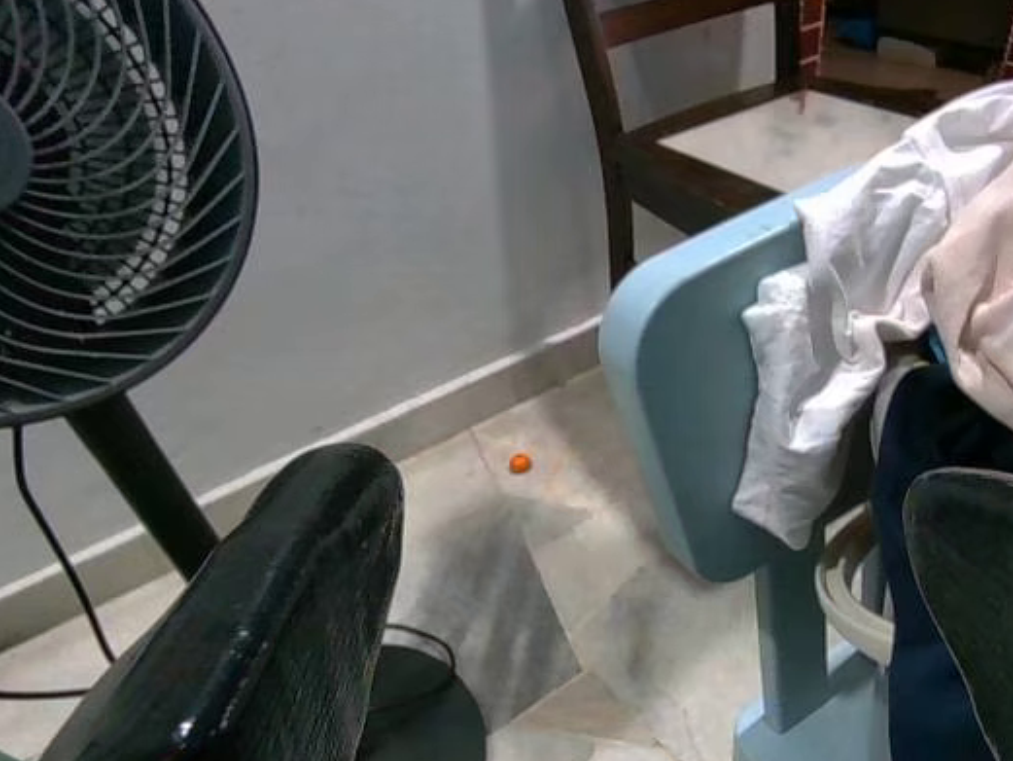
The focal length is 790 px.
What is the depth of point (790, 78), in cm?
116.0
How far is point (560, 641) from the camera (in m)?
0.985
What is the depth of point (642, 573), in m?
1.050
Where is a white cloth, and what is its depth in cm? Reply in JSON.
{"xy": [821, 320], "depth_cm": 33.3}
